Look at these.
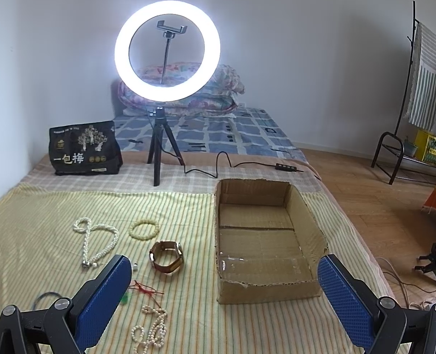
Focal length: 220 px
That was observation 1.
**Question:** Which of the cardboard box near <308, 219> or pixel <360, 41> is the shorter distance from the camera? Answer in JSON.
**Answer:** {"value": "cardboard box near <308, 219>"}

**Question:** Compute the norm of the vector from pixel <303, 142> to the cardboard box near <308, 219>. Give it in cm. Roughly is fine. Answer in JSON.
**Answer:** {"value_cm": 166}

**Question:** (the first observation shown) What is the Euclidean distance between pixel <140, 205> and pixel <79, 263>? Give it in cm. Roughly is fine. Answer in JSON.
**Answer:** {"value_cm": 19}

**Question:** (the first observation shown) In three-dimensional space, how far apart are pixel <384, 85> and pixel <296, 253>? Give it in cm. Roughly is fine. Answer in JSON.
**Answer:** {"value_cm": 209}

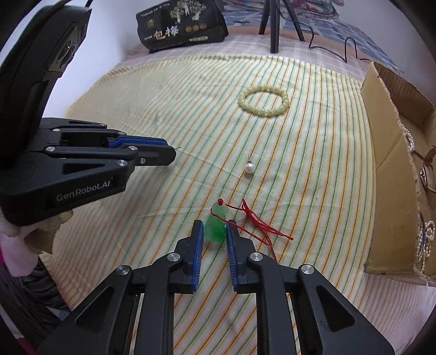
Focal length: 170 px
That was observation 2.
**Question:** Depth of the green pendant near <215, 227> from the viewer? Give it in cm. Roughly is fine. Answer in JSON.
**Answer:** {"value_cm": 12}

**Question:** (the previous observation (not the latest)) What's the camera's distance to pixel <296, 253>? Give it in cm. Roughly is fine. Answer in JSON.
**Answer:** {"value_cm": 37}

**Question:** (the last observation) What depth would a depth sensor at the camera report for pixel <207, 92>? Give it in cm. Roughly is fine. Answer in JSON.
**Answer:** {"value_cm": 20}

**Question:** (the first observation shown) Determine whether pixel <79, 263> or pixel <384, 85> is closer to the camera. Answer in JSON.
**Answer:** {"value": "pixel <79, 263>"}

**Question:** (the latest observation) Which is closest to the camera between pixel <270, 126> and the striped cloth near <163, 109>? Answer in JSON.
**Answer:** {"value": "pixel <270, 126>"}

